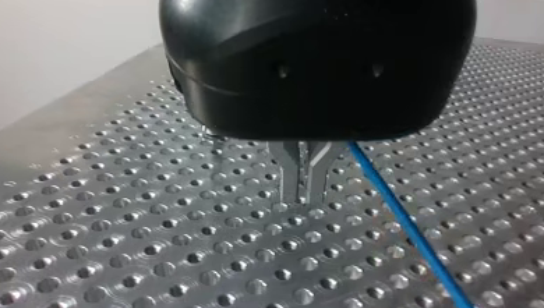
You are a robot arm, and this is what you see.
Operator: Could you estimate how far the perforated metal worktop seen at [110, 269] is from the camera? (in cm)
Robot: Approx. 17.7 centimeters
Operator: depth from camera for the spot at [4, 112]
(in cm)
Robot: Approx. 148.8 centimeters
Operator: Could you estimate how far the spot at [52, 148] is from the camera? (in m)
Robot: Approx. 0.265 meters
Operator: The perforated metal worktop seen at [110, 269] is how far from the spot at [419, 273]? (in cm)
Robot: Approx. 13.6 centimeters
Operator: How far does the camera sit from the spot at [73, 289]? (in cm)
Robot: Approx. 16.6 centimeters
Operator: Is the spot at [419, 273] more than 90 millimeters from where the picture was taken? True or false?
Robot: True
